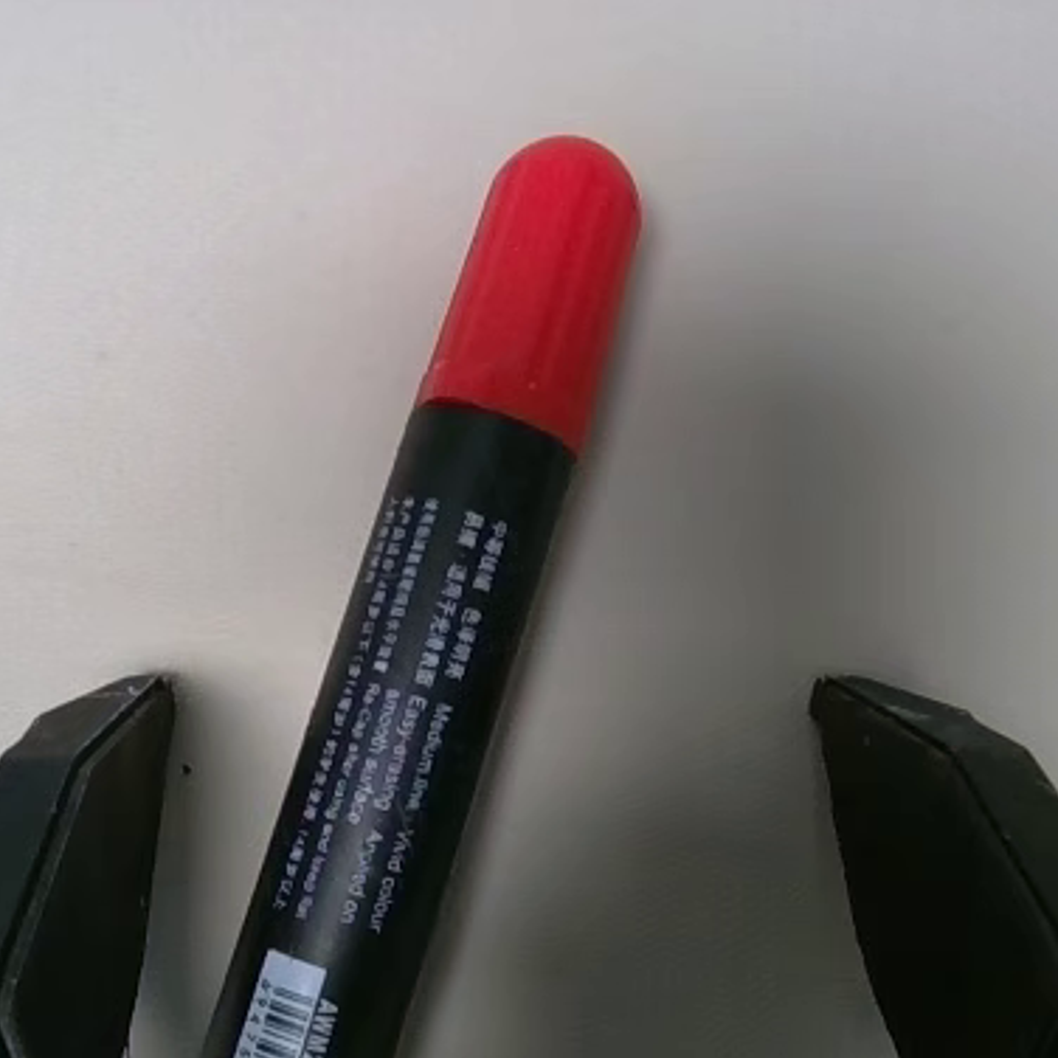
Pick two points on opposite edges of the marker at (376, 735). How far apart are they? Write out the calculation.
True size ≈ 1.7 cm
Opposite edges: (312, 714), (478, 768)
Apparent size = √((478 - 312)² + (768 - 714)²) = 175 px
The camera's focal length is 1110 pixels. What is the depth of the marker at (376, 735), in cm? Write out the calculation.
Depth = focal length · true size / apparent size = 1110 · 1.7 / 175 = 10.8 cm
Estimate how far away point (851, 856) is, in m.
0.113
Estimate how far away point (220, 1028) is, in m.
0.108
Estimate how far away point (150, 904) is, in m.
0.121
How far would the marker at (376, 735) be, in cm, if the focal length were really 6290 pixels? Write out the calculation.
Depth = focal length · true size / apparent size = 6290 · 1.7 / 175 = 61.1 cm
